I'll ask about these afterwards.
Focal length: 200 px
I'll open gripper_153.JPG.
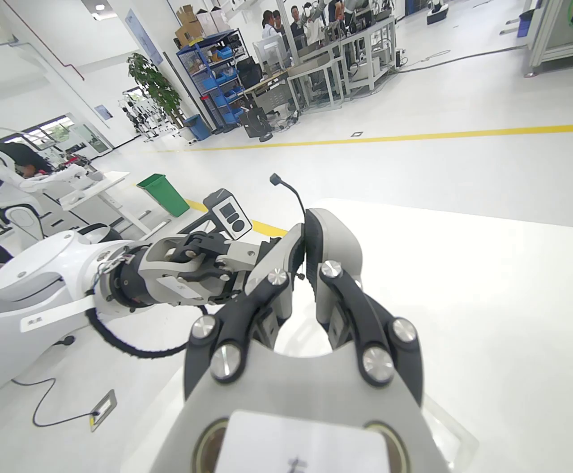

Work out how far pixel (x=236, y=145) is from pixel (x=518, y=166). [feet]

12.7

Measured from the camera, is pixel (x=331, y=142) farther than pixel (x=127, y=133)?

no

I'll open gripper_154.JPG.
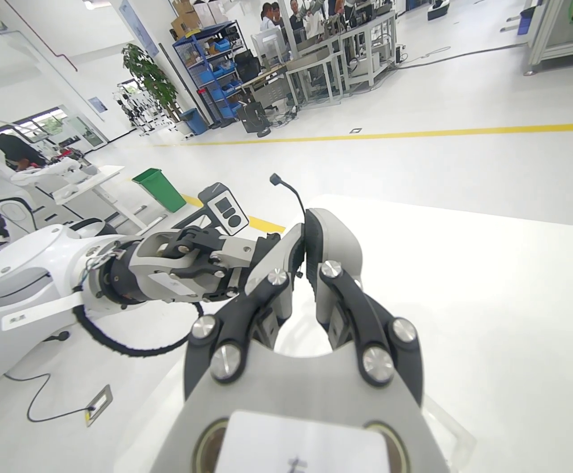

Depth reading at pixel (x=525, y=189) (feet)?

3.8

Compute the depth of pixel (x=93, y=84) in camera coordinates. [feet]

15.5

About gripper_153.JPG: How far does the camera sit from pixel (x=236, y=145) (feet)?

12.5

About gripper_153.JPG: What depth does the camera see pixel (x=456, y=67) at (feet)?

9.5

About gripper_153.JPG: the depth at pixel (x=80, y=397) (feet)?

3.8

